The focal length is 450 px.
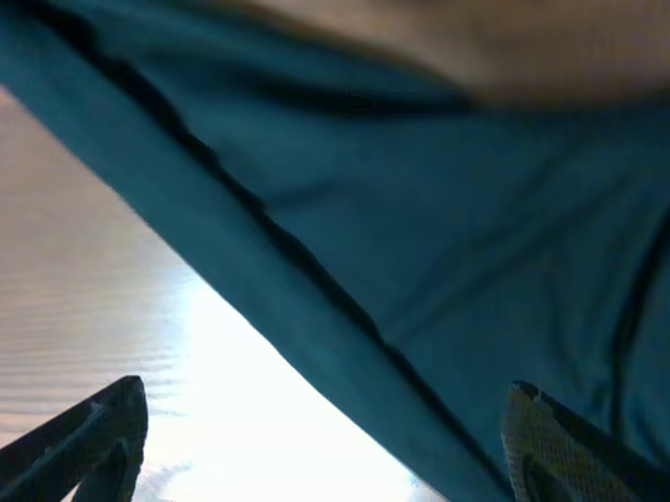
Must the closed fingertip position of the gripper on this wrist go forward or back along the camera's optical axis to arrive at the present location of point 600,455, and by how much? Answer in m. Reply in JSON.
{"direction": "back", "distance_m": 0.025}

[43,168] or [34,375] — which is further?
[34,375]

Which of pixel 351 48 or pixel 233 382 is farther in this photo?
pixel 233 382

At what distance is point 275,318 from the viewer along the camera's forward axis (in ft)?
0.730

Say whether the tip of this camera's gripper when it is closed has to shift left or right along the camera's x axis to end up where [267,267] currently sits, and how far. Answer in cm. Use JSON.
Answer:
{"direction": "left", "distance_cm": 3.0}

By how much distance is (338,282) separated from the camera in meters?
0.215

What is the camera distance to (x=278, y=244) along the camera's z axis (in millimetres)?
212

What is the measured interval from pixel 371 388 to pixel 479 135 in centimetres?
13.1

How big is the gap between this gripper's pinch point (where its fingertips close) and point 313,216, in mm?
123

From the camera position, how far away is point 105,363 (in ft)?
0.788

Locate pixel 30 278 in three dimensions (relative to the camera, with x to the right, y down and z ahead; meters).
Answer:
(-0.158, 0.014, 0.229)

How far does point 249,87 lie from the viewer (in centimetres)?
19.4

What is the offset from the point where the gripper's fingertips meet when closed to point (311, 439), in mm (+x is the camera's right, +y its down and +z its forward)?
(-10, 68, 150)

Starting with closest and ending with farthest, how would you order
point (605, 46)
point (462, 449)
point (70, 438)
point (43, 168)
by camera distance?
point (70, 438) → point (605, 46) → point (43, 168) → point (462, 449)

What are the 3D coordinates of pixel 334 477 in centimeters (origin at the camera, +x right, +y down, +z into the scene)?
(-0.1, 12.6, 25.1)

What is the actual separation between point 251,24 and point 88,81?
7.7 centimetres

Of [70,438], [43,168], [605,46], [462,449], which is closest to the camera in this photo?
[70,438]

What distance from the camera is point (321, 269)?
8.42 inches

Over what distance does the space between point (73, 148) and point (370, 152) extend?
138mm

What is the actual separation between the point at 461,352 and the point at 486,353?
12mm

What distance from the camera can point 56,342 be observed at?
23.9 centimetres

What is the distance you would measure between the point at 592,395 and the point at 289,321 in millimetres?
154

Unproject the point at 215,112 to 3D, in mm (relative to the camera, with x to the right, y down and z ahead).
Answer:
(-53, -61, 198)

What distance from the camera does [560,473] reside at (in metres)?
0.081

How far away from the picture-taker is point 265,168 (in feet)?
0.665

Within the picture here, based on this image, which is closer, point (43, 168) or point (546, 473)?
point (546, 473)

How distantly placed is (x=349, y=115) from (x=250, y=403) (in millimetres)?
156
